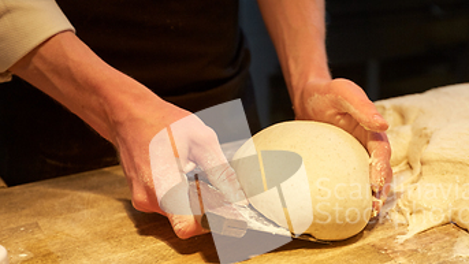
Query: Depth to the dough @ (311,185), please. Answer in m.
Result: Approx. 0.745 m
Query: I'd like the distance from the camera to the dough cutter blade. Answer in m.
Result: Approx. 0.710 m
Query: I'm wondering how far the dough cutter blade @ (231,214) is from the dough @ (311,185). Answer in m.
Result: Approx. 0.096 m
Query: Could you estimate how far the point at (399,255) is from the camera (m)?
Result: Approx. 0.749 m
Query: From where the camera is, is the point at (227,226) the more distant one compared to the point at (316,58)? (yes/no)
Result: No
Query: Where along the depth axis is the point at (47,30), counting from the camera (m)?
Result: Approx. 0.741 m
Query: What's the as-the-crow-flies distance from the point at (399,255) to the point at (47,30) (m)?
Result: Approx. 0.466 m
